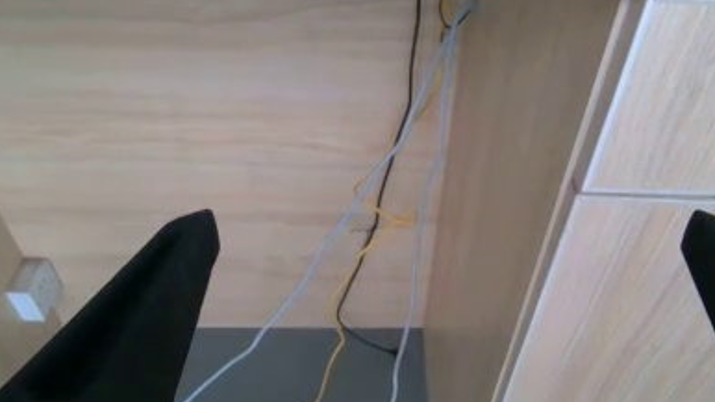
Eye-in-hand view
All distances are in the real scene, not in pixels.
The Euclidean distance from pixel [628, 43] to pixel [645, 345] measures 28.0 cm.
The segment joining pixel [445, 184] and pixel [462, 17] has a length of 26.3 cm.
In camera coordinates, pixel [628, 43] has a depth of 32.2 cm.
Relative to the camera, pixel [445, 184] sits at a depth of 92.7 cm.
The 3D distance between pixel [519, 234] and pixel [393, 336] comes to 76.8 cm.
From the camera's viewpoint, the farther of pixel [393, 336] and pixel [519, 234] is pixel [393, 336].
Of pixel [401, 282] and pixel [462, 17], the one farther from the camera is pixel [401, 282].
